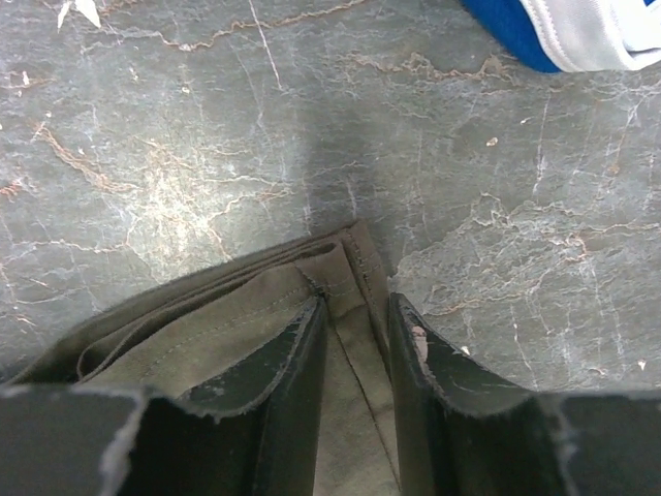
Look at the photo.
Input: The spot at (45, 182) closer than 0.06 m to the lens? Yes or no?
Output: No.
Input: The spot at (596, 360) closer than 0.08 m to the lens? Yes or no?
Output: No.
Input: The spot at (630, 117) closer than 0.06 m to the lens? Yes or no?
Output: No.
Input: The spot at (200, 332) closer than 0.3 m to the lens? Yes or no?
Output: Yes.
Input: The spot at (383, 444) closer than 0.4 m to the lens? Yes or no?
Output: Yes.
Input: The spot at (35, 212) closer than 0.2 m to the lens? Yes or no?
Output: Yes.
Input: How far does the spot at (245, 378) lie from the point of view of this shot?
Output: 0.084 m.
